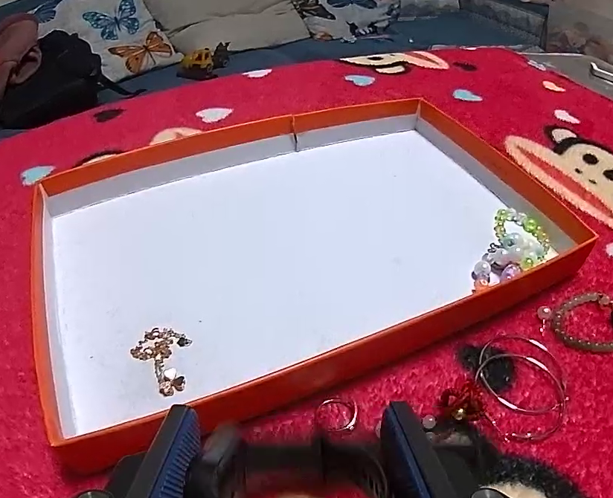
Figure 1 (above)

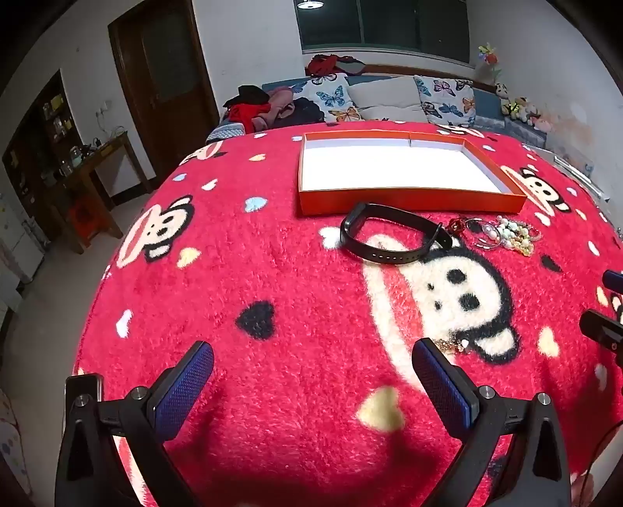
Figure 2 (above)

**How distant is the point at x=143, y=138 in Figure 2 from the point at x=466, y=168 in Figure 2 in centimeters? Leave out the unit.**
259.1

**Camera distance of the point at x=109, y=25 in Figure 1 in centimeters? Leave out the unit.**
139.4

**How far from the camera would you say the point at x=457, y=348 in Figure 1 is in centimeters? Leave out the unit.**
21.1

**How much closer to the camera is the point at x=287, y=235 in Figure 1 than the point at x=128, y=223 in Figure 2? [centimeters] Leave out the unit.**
147.8

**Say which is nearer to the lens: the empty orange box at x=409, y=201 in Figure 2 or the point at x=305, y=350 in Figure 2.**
point at x=305, y=350 in Figure 2

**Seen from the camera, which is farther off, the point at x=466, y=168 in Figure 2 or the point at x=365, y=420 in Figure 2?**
point at x=466, y=168 in Figure 2

